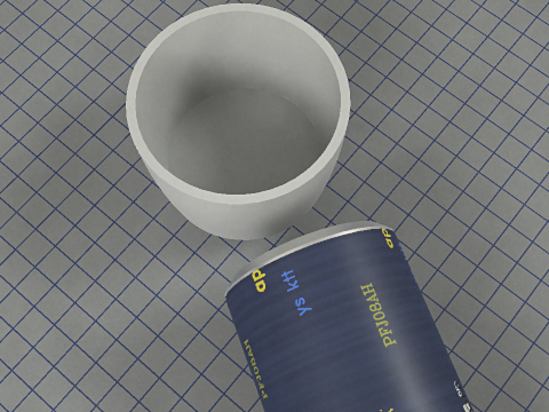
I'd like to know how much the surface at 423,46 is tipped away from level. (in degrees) 0
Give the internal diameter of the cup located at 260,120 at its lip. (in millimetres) 74
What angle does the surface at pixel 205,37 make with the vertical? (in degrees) 2
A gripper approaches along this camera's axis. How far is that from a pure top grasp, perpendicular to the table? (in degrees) 19
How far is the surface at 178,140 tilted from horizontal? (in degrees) 1
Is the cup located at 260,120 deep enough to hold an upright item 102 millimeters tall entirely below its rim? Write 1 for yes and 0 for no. 0
